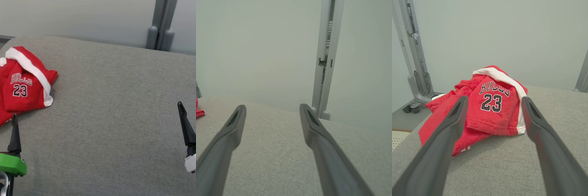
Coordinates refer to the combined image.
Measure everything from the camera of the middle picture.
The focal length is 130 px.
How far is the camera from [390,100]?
0.62 metres

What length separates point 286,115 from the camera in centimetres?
44.9

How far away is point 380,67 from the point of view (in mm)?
582

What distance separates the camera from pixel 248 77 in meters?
0.83

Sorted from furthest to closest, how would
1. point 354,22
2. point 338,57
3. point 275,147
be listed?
1. point 338,57
2. point 354,22
3. point 275,147

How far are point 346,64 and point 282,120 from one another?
388 millimetres

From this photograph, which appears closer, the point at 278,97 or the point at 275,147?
the point at 275,147

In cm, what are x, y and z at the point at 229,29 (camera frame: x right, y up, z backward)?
(-37.6, 40.9, -74.1)

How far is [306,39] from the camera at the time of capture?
63.7 centimetres

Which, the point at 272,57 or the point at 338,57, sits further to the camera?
the point at 272,57

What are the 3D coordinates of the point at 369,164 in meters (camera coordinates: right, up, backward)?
(0.147, -0.132, -0.294)

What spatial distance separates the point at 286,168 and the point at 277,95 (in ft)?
1.89

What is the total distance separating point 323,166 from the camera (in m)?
0.07

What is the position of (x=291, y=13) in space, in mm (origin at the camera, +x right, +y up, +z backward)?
(-12, 386, -612)

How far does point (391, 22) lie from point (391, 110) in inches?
13.31

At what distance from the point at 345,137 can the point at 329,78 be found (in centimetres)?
35.5

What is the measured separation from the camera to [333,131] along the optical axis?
388 millimetres

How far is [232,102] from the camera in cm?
52.2

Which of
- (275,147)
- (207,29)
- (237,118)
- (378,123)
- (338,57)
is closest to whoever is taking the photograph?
(237,118)

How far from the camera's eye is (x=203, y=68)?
945 millimetres

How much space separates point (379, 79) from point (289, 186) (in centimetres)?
55.0

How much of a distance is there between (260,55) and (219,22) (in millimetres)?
340
